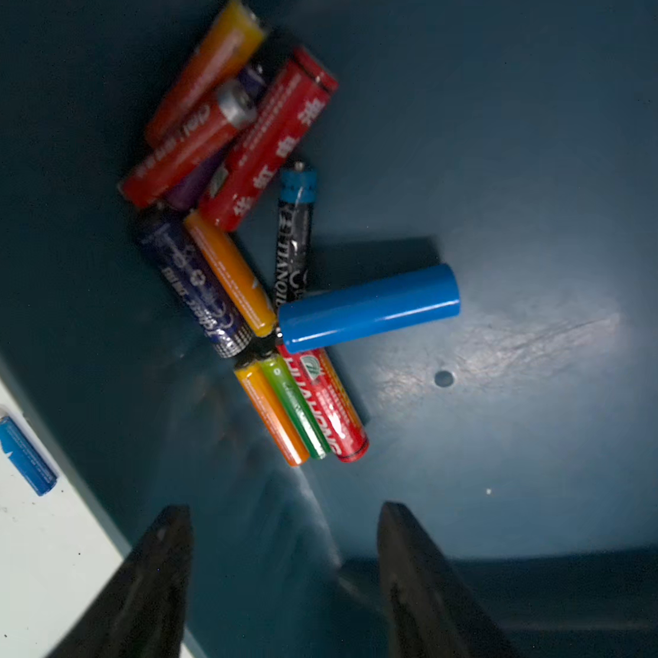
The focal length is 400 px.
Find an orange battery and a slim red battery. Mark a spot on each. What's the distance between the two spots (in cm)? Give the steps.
Orange battery: pixel (236, 33), depth ≈ 8.9 cm
Slim red battery: pixel (295, 100), depth ≈ 9.6 cm
Offset across the image ≈ 1.7 cm
Depth offset = 9.6 − 8.9 = 0.7 cm
Distance = √(offset across the image² + depth offset²) = √(1.7² + 0.7²) = 1.8 cm
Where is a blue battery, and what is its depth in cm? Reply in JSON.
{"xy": [4, 430], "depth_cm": 19.7}
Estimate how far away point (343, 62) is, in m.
0.100
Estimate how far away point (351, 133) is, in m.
0.107
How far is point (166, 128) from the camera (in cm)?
10.6
